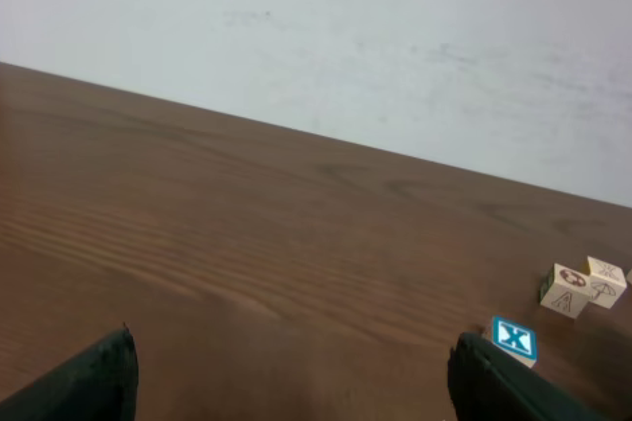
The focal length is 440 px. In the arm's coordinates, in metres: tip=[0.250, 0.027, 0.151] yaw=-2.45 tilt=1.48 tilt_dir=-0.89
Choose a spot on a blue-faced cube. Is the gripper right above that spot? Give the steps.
Blue-faced cube: at (514, 338)
Going straight down, the gripper lands: below the image
Error right in the image: about 0.180 m
Error up in the image: about 0.145 m
Image right, in the arm's axes = (cos(yaw), sin(yaw)) = (cos(-2.45), sin(-2.45)) = (-0.770, -0.638)
Image up, in the arm's axes = (-sin(yaw), cos(yaw)) = (0.638, -0.770)
Move = error right * image right + error up * image up = 0.180 * (-0.770, -0.638) + 0.145 * (0.638, -0.770) = (-0.046, -0.226) m
Target = tip + move = (0.250, 0.027) + (-0.046, -0.226) = (0.204, -0.199) m
Distance to move = sqrt((-0.046)^2 + (-0.226)^2) = 0.231 m
Lined up (within 0.02 m)? 0.231 >= 0.02, so no
